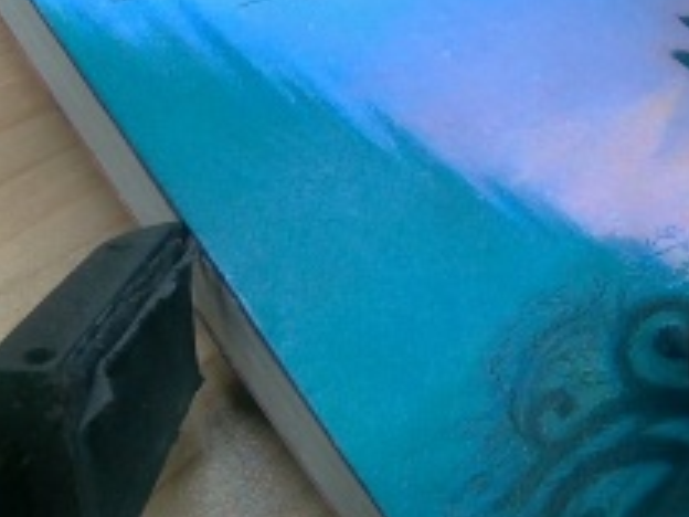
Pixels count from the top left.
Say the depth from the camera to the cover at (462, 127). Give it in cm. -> 11.2 cm
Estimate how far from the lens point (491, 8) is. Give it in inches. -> 5.3 in
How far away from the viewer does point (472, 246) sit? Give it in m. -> 0.098 m
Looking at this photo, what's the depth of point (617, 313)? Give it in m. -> 0.097 m
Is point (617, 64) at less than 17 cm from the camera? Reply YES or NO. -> YES
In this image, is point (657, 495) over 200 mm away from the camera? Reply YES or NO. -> NO
